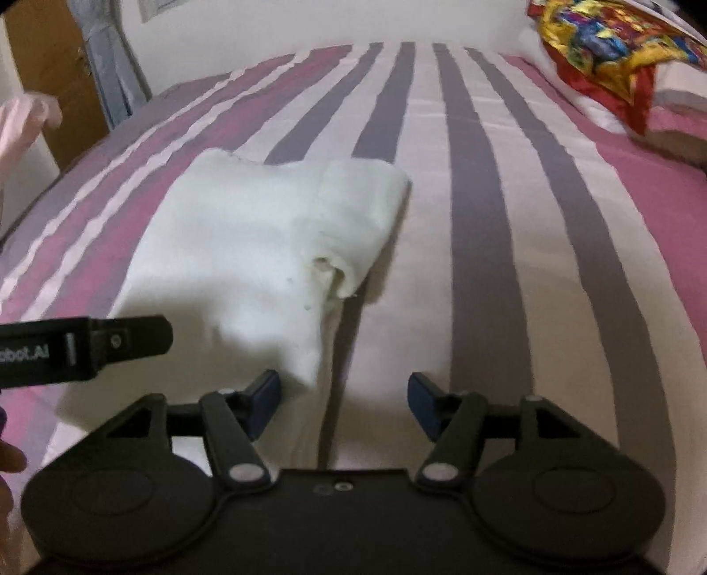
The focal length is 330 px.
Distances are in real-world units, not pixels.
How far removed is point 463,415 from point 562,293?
0.515 ft

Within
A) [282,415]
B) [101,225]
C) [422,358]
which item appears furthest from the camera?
[101,225]

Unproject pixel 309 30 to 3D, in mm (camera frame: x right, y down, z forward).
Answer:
(-126, -945, 855)

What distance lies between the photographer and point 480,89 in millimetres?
466

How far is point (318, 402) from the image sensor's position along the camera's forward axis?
5.91 inches

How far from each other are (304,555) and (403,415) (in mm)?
121

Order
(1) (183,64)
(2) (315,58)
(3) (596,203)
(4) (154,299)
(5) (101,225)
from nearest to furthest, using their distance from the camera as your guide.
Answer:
(4) (154,299)
(3) (596,203)
(5) (101,225)
(2) (315,58)
(1) (183,64)

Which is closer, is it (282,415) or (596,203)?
(282,415)

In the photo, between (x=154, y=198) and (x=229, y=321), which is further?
(x=154, y=198)

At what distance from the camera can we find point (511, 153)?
0.977 feet

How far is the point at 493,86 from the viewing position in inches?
18.73

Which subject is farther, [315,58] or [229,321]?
[315,58]

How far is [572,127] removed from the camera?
351mm

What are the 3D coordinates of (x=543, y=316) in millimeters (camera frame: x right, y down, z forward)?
(122, 10, 176)

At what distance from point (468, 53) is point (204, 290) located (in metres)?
0.988

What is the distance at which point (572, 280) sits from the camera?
18.9 cm

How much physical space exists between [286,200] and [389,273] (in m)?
0.095

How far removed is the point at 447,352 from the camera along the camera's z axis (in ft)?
0.562

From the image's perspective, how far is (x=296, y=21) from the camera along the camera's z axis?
0.830 metres

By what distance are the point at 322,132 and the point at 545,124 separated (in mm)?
317

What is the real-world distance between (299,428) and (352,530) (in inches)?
3.64

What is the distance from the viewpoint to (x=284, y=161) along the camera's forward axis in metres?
0.337

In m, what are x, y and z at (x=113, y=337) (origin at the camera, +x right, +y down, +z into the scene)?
(-0.095, 0.015, 0.110)
